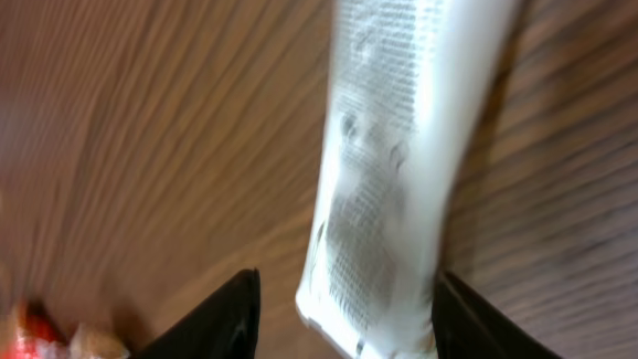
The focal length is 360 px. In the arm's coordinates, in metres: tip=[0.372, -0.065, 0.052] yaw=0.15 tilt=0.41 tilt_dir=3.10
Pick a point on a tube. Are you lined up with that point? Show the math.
Tube: pixel (426, 11)
Going straight down, the gripper lands at: (396, 208)
Gap right in the image ≈ 0.006 m
Gap up in the image ≈ 0.070 m
Image right, in the arm's axes = (cos(yaw), sin(yaw)) = (cos(0.15), sin(0.15)) = (0.989, 0.149)
Image up, in the arm's axes = (-sin(yaw), cos(yaw)) = (-0.149, 0.989)
Move = gap right · image right + gap up · image up = 0.006 · (0.989, 0.149) + 0.070 · (-0.149, 0.989) = (-0.004, 0.070) m
Target = tip + move = (0.372, -0.065) + (-0.004, 0.070) = (0.368, 0.005) m
Length of the move = √((-0.004)² + 0.070²) = 0.070 m
Lined up (within 0.02 m)? 0.070 ≥ 0.02, so no
